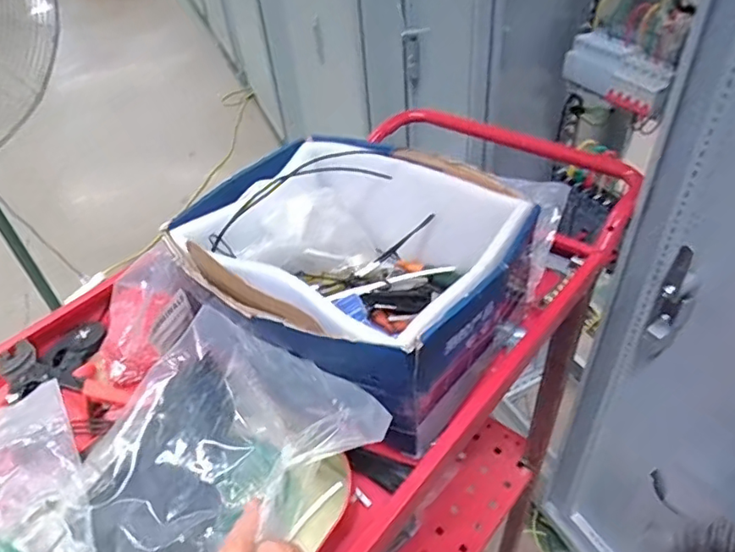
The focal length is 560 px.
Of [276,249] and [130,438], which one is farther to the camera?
[276,249]

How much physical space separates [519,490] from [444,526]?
0.404 ft

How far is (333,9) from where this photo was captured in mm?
1498

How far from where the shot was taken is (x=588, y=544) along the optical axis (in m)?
1.05

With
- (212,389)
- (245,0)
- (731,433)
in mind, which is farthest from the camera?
(245,0)

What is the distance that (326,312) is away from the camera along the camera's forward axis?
41.1 centimetres

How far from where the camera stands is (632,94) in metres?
0.86

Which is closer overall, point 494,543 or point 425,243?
point 425,243

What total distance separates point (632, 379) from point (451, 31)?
0.84 meters

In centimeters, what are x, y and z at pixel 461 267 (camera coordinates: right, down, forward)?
(9.3, -0.8, 55.5)

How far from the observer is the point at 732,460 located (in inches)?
28.61

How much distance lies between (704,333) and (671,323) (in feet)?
0.12

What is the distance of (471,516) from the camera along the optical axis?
30.97 inches

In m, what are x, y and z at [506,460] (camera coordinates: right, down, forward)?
(0.205, 0.272, 0.827)

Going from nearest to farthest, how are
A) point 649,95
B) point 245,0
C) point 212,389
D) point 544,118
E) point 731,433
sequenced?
point 212,389 → point 731,433 → point 649,95 → point 544,118 → point 245,0

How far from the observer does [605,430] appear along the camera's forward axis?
868 mm

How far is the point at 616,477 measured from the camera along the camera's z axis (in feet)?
2.93

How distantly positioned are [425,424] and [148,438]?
21.4 centimetres

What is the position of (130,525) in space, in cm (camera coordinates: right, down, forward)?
(-16.6, 17.5, 39.4)

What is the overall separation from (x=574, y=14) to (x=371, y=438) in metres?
0.86

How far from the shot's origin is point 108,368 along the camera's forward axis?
1.772 feet

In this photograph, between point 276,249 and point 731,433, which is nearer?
point 276,249

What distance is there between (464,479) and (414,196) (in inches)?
18.22
